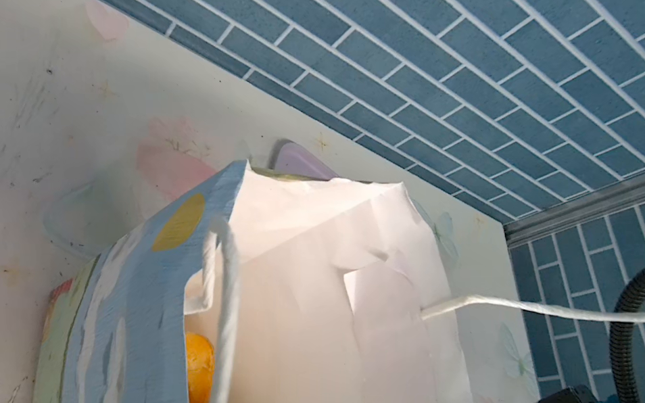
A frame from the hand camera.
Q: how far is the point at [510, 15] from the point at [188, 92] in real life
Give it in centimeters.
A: Roughly 38.3 centimeters.
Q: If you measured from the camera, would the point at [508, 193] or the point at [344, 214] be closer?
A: The point at [344, 214].
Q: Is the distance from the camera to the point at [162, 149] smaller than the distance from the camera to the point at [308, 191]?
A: No.
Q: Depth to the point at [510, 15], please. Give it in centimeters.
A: Roughly 62.4 centimeters.
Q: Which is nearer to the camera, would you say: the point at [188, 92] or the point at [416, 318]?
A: The point at [416, 318].
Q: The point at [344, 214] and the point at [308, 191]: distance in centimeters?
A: Roughly 3.1 centimeters.
